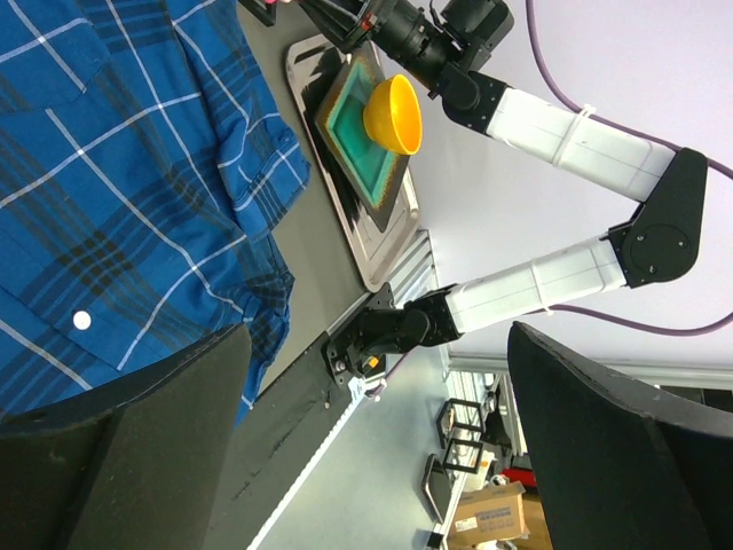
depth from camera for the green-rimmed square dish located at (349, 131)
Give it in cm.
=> It's 62.0 cm away.
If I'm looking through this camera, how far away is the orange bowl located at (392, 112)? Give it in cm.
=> Around 60.2 cm.
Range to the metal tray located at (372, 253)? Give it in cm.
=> Roughly 69.0 cm.
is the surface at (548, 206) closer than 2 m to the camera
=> Yes
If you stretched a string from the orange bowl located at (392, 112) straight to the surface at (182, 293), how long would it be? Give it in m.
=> Somewhere around 0.375 m.
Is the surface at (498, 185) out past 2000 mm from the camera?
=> No
